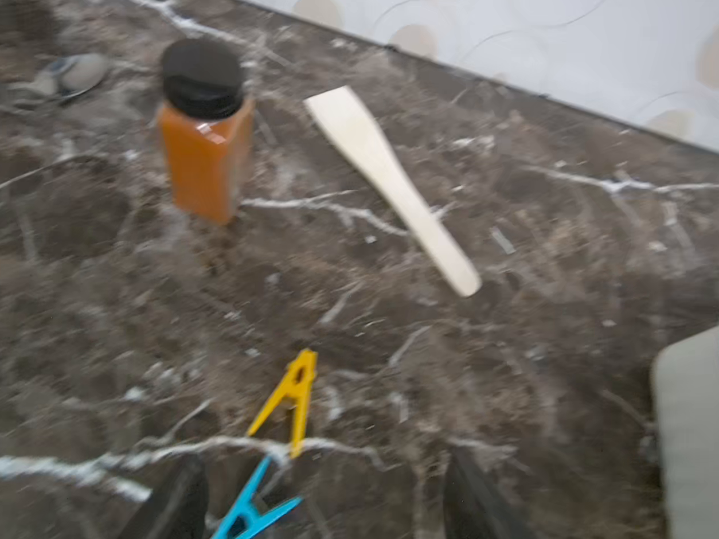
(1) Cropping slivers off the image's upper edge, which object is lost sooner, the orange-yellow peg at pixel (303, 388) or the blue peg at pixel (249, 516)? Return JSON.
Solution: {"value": "the orange-yellow peg"}
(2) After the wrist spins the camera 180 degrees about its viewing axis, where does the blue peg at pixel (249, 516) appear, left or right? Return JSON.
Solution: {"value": "right"}
